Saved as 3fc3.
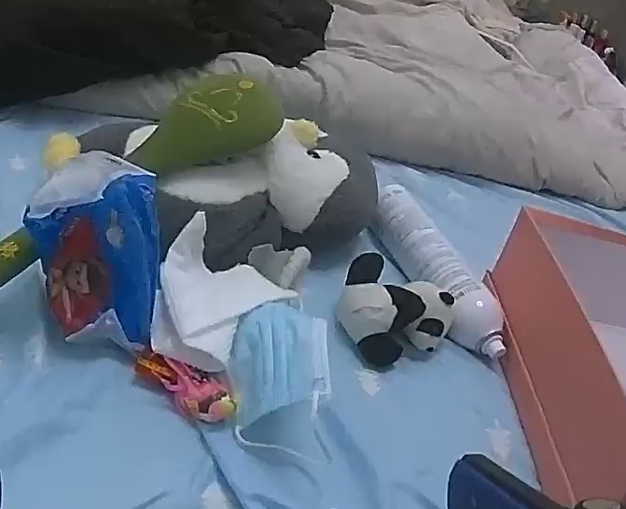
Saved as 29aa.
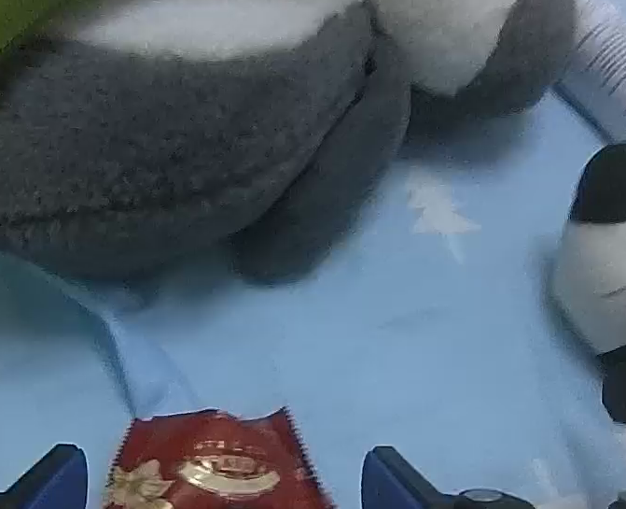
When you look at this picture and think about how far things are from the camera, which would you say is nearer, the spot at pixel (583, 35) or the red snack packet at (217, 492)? Closer: the red snack packet at (217, 492)
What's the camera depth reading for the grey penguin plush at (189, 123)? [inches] It's 7.2 inches away.
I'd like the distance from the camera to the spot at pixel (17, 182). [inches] That's 6.4 inches.
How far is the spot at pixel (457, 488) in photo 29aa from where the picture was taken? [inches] Maybe 8.3 inches.
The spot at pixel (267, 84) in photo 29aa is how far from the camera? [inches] Close to 7.7 inches.
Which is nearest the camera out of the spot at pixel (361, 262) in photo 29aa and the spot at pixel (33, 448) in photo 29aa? Pretty sure it's the spot at pixel (33, 448) in photo 29aa.
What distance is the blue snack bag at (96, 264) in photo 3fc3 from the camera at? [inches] Depth: 20.2 inches.
